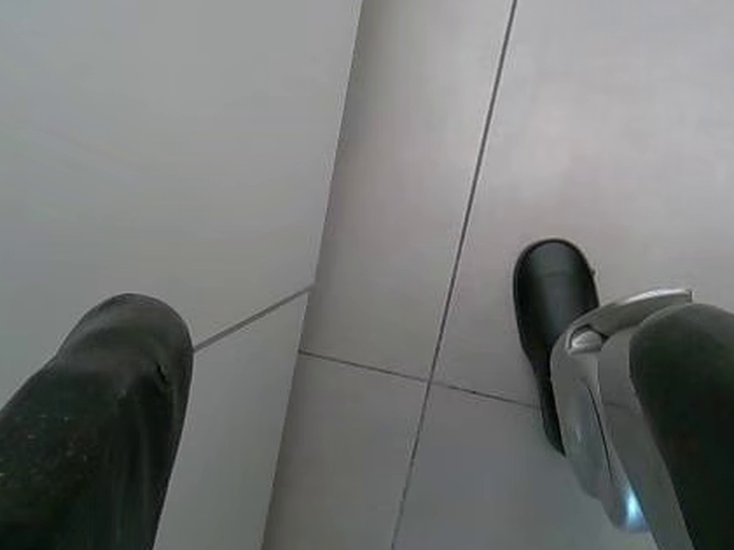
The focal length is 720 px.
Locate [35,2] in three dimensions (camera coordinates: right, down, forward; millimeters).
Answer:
(-88, -72, 192)

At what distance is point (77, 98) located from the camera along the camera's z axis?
0.22 metres

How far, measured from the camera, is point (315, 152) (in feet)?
1.77

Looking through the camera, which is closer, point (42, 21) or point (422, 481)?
point (42, 21)

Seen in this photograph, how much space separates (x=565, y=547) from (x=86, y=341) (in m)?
0.66

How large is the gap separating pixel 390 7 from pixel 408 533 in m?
0.48

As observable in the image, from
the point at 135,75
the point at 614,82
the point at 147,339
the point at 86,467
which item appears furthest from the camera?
the point at 614,82

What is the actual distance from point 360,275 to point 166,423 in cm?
56.1

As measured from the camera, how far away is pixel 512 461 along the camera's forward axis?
2.133ft

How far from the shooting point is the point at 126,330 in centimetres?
8.8

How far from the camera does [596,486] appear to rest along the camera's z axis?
0.36 m

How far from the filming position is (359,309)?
2.142ft

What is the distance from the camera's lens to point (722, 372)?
3.22 inches

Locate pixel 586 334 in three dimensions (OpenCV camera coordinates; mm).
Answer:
(121, 33, 393)

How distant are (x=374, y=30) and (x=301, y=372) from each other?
0.31 metres

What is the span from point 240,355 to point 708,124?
0.42 m

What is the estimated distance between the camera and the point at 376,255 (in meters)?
0.64

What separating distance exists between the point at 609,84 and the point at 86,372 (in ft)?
1.95

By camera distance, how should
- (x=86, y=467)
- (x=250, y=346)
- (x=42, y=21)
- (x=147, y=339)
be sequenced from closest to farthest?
(x=86, y=467)
(x=147, y=339)
(x=42, y=21)
(x=250, y=346)

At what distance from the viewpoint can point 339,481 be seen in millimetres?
678

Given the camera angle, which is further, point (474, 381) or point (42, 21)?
point (474, 381)

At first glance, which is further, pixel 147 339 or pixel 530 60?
pixel 530 60

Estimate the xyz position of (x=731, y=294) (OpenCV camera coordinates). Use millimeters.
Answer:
(309, 17, 601)
